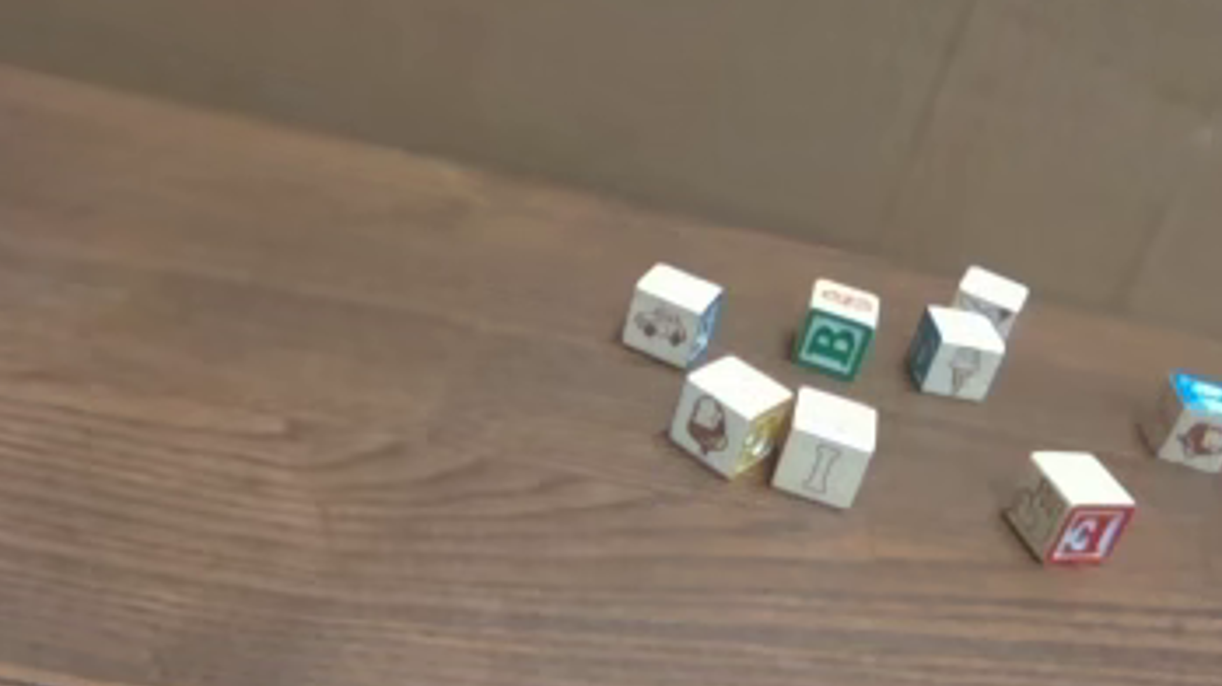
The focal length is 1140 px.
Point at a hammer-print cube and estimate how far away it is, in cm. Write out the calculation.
Position in the image: (733, 407)
Edge pixels: (684, 387), (773, 444)
Apparent span = sqrt((773 - 684)^2 + (444 - 387)^2) = 106 px
Physical span: about 3.8 cm
Distance from the camera = focal length * physical span / apparent span = 1140 * 3.8 / 106 = 40.9 cm
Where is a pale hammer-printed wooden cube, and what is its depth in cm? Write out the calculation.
Position in the image: (835, 425)
Edge pixels: (812, 500), (842, 399)
Apparent span = sqrt((842 - 812)^2 + (500 - 399)^2) = 105 px
Physical span: about 3.9 cm
Distance from the camera = focal length * physical span / apparent span = 1140 * 3.9 / 105 = 42.3 cm
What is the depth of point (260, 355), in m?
0.418
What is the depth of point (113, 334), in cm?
40.7
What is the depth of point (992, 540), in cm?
42.6
